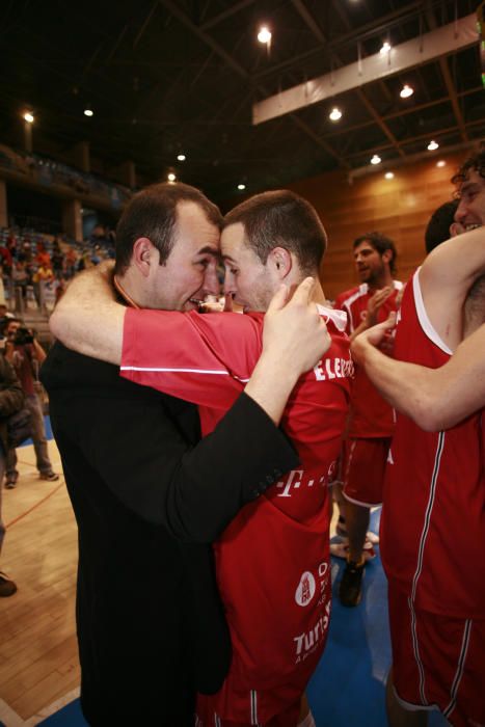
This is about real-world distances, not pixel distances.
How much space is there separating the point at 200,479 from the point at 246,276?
0.70 metres

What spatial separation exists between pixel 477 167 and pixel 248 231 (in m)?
0.99

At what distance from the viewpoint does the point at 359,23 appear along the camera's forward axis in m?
8.30

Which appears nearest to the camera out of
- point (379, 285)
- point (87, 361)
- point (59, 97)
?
point (87, 361)

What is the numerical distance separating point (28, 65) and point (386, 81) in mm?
9224

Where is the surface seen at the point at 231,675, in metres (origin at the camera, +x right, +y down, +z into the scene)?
(-0.03, 0.81, 1.03)

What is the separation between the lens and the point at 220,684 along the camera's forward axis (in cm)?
103

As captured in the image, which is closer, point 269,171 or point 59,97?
point 59,97

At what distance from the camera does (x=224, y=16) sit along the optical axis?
788cm

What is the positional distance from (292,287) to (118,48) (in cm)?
1112

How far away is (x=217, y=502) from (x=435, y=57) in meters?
10.2

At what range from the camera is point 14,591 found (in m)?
2.69

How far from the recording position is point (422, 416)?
1128 mm

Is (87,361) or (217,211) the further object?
(217,211)

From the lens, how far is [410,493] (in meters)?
1.34

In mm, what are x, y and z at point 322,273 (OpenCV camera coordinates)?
(3209, -3605, 15961)

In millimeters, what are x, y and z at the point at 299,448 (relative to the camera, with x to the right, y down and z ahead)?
(141, 209, 982)

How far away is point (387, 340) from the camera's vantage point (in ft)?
5.69

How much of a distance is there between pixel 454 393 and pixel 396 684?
1.03 meters

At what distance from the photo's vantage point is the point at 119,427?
81 centimetres

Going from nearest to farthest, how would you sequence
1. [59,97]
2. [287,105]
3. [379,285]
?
[379,285] < [287,105] < [59,97]

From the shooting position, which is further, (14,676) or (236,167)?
(236,167)

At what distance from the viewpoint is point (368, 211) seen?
1505cm
